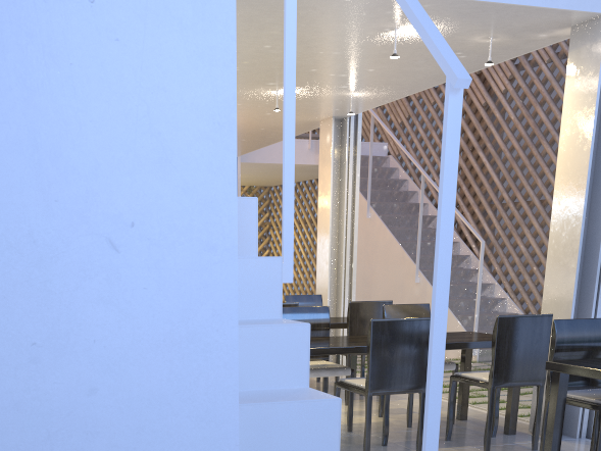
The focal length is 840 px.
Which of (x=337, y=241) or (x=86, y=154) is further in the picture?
(x=337, y=241)

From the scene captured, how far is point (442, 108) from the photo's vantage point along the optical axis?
6405 millimetres

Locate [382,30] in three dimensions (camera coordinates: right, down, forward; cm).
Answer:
(24, -54, 296)

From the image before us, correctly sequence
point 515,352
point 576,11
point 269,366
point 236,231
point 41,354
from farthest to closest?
point 576,11 > point 515,352 > point 269,366 > point 236,231 > point 41,354

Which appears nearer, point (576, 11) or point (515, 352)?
point (515, 352)

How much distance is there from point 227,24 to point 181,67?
0.09 feet

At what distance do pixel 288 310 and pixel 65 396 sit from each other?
8.89ft

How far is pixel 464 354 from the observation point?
10.3 feet

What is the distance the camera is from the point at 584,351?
240 cm

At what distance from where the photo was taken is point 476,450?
262 cm

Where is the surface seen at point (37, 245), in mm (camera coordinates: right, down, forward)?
(-110, 7, 367)

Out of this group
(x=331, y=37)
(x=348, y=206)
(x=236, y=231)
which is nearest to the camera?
(x=236, y=231)

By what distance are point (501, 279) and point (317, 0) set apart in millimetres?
3455

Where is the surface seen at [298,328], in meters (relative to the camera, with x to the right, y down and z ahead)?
(0.00, 0.14, 1.24)

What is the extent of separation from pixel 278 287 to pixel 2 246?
995mm

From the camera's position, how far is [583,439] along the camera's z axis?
2804mm

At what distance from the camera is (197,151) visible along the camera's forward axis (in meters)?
0.39

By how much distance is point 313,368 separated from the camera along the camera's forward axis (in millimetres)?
2861

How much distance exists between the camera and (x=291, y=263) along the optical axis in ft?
4.52

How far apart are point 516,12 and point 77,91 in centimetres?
257

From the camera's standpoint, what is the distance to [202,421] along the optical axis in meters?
0.39

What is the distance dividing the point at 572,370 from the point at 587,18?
117 centimetres

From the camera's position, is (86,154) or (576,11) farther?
(576,11)
